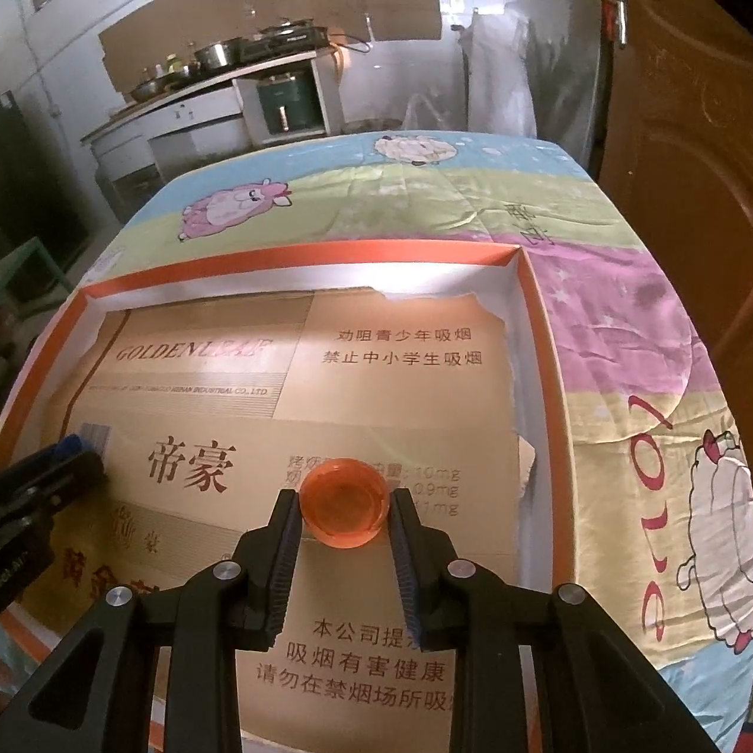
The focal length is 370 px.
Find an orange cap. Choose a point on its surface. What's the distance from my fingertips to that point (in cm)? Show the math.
Where the fingertips would meet: at (350, 506), depth ≈ 12.9 cm
Orange cap: at (343, 502), depth ≈ 12.0 cm
Forward = object depth − fingertip depth = 12.0 − 12.9 = -0.9 cm
Right of the fingertips ≈ -0.2 cm
Down from the fingertips ≈ -0.4 cm
Straight-line distance = √(forward² + right² + down²) = √((-0.9)² + (-0.2)² + (-0.4)²) = 1.0 cm
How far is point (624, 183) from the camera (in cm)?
52.4
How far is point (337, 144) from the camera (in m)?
0.347
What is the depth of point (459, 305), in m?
0.173
